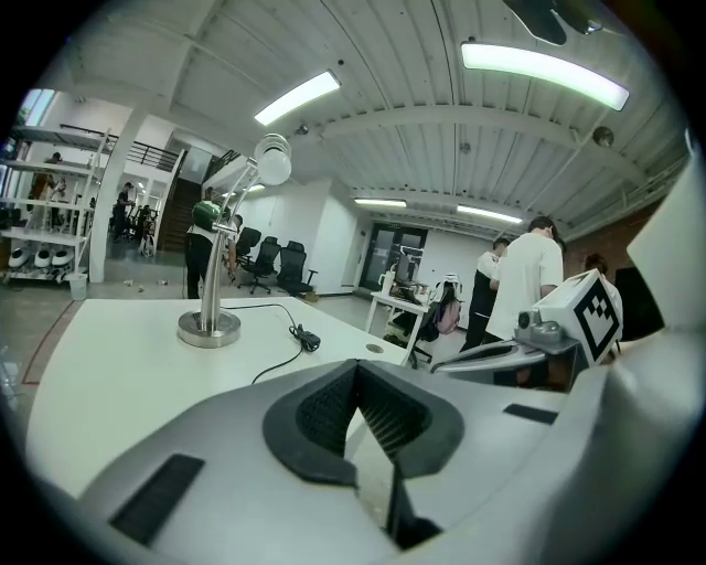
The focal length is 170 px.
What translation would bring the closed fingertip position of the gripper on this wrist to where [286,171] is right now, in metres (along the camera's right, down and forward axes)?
(-0.106, -0.215, 0.094)

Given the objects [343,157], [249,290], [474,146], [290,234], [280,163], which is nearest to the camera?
[280,163]

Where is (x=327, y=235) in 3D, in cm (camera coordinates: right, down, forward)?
(-62.0, -109.0, 368.8)

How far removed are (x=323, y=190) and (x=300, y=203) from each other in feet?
2.260

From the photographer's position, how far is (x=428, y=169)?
2314 millimetres

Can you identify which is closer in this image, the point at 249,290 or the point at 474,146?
the point at 474,146

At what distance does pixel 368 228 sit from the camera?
5284 mm

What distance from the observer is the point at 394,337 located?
2.406 meters

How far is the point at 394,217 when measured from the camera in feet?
15.417

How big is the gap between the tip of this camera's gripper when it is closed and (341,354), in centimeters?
33.8

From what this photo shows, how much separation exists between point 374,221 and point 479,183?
3.417 metres

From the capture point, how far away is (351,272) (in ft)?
16.664

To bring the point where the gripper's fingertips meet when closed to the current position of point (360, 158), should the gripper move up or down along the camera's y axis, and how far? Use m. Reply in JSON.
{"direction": "up", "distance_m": 2.252}

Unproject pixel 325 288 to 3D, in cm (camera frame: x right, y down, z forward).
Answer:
(-71.9, 13.5, 419.0)

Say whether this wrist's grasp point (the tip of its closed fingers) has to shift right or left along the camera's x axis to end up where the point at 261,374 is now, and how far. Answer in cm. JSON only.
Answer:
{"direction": "left", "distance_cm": 18.2}

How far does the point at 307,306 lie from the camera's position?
2.407 feet

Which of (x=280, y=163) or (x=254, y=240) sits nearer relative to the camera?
(x=280, y=163)

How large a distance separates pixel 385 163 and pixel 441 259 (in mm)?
2949

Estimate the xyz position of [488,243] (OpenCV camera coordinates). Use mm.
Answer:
(3584, -1073, 3698)

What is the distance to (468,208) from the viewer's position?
2377 mm

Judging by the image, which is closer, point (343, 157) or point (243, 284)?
point (343, 157)

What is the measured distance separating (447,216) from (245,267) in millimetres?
4525

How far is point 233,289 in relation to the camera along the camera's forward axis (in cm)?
271.2

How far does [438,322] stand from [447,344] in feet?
4.697

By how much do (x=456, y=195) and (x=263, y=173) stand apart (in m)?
3.670

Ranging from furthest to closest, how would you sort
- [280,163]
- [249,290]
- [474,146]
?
1. [249,290]
2. [474,146]
3. [280,163]

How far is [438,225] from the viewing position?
4.097 m
